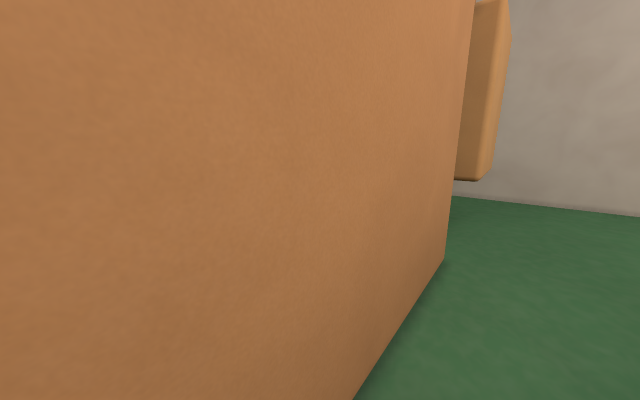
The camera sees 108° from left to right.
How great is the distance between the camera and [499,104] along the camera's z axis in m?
1.181

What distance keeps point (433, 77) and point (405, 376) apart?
28.44 inches

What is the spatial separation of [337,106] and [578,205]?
95.33 inches

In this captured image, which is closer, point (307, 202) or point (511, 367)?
point (307, 202)

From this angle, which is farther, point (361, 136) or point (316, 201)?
point (361, 136)

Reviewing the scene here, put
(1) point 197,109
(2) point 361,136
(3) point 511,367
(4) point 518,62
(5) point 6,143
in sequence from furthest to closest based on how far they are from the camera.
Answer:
(4) point 518,62
(3) point 511,367
(2) point 361,136
(1) point 197,109
(5) point 6,143

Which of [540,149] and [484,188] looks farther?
[484,188]

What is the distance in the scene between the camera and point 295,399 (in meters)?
0.329

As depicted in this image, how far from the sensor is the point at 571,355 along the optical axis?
596 mm

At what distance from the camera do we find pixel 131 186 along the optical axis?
15.4 centimetres

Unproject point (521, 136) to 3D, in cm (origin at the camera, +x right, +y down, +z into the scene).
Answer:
(162.4, -51.2, 190.2)

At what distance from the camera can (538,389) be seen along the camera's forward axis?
1.694ft

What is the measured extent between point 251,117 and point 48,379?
0.217 meters

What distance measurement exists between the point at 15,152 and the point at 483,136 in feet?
3.980

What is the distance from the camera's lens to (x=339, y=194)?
0.341 meters

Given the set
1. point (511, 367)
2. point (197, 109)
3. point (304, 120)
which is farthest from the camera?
point (511, 367)

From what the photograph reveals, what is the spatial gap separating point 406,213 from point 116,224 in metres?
0.546

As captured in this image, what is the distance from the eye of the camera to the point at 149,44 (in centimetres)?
15.1

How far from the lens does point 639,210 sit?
5.235 ft

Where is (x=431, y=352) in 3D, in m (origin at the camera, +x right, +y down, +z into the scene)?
(0.289, 0.395, 0.611)

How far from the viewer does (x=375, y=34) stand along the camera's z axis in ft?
1.163

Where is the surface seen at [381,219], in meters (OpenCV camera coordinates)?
(0.122, 0.039, 0.467)

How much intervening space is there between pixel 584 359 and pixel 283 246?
838 mm
